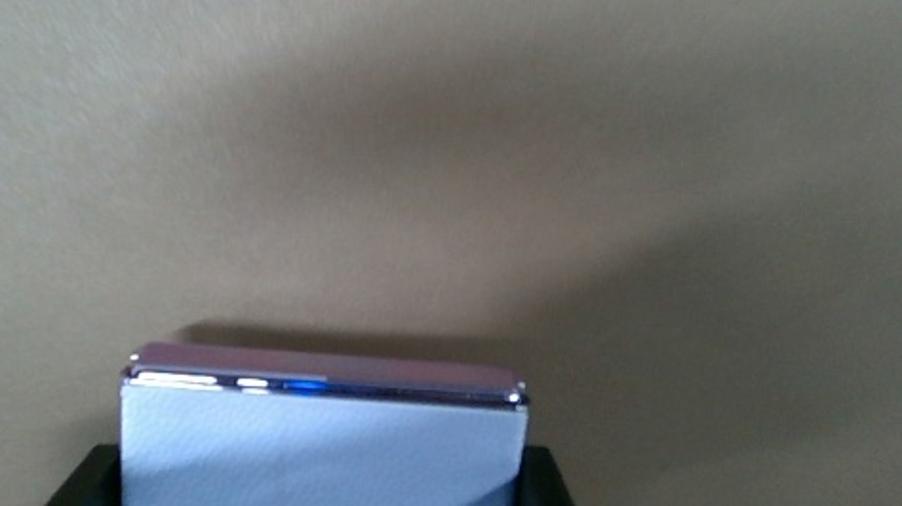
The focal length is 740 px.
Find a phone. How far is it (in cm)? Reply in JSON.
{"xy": [318, 499], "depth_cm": 13.2}
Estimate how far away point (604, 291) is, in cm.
15.1
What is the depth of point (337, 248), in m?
0.149
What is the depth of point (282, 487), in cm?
13.2
